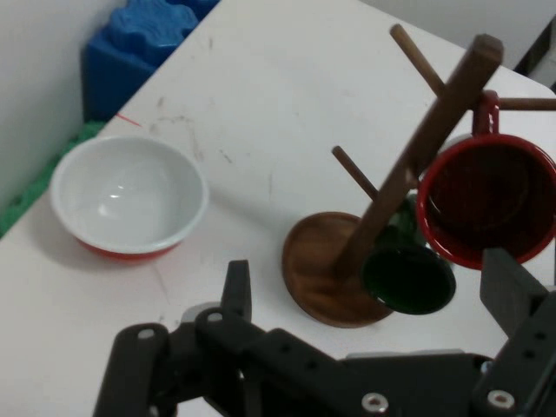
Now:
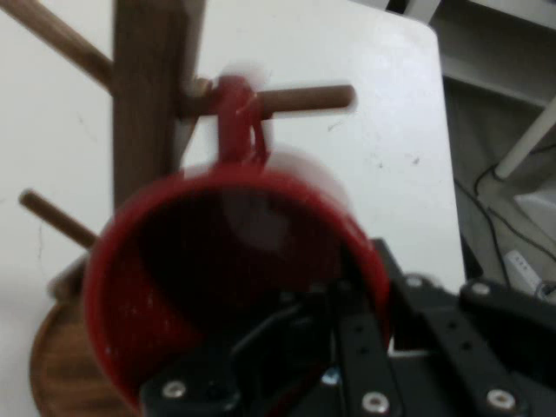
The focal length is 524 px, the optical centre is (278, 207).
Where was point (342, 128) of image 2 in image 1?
hidden
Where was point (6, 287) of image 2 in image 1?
[250, 204]
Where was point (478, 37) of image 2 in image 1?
out of view
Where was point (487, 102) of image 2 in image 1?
out of view
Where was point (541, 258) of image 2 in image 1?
out of view
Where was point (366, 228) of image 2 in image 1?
hidden
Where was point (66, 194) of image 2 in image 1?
[285, 157]
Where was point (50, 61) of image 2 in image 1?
[278, 70]
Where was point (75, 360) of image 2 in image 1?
[295, 253]
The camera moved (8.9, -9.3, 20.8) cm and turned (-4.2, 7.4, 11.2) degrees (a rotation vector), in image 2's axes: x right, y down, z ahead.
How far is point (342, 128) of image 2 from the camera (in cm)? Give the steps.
In image 1: hidden, so can't triangulate
Depth by eye ≈ 58.7 cm
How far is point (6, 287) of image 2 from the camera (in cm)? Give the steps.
In image 1: (250, 204)
Lens distortion: small
Corrected for the turn = (250, 204) rotated by (4.2, -7.4, -11.2) degrees = (178, 178)
Disparity in x = 178 - 6 = 172 px
Pixels from centre = 178 - 278 = -100 px
Depth = (focal length × move right - pixels from centre × move ahead) / disparity = (524 × 8.9 - (-100) × 20.8) / 172 = (4663.6 - (-2080)) / 172 = 6743.6 / 172 = 39.2 cm
